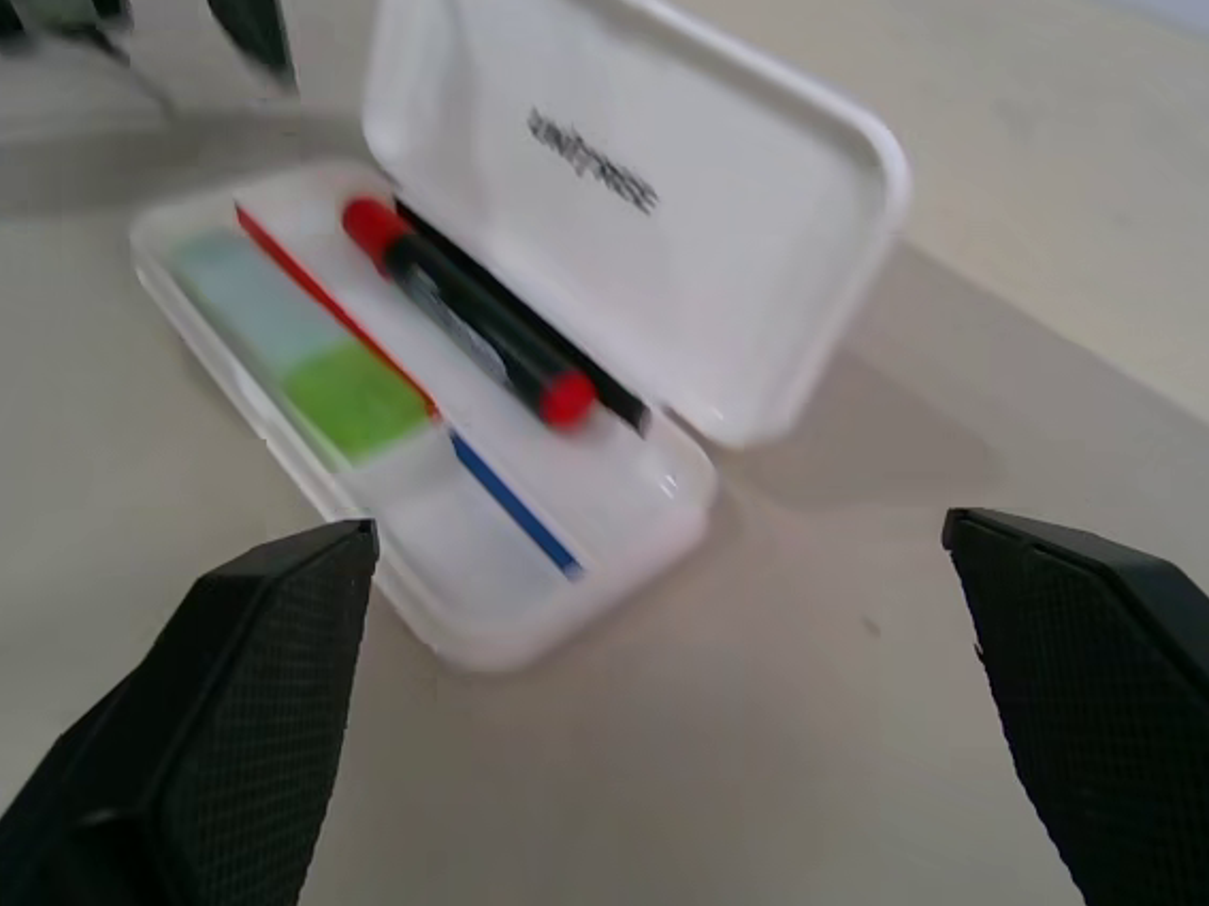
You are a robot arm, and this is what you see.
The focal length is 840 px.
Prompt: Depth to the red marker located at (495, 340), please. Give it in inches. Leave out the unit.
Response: 10

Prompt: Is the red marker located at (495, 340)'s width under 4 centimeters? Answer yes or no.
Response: yes

